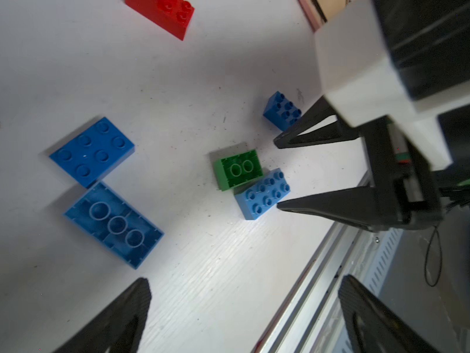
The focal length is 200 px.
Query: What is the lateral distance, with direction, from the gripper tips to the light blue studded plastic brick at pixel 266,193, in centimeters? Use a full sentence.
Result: The off-center distance of the light blue studded plastic brick at pixel 266,193 from the gripper centerline is 2.7 centimeters to the right.
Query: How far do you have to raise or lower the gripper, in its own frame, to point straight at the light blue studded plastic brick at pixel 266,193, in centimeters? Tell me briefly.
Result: Move the gripper 3.5 centimeters down.
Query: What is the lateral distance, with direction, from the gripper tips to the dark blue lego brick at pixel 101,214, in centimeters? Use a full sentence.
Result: The off-center distance of the dark blue lego brick at pixel 101,214 from the gripper centerline is 10.8 centimeters to the left.
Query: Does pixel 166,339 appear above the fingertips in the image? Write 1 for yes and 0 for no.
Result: 0.
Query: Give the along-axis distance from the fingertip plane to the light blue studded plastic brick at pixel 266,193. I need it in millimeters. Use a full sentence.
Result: Counting only the direction the gripper points, the light blue studded plastic brick at pixel 266,193 is ahead of the jaw tips by 132 millimeters.
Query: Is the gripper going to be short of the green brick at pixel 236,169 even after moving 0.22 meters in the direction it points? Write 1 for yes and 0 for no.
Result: 0
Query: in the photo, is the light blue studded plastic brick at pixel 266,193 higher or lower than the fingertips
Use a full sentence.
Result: In the photo, the light blue studded plastic brick at pixel 266,193 appears higher than the fingertips.
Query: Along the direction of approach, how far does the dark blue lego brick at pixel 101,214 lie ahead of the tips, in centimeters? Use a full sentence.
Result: The approach-axis offset between the TCP and the dark blue lego brick at pixel 101,214 is 6.0 centimeters.
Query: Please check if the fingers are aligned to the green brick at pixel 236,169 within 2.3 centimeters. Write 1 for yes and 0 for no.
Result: 1
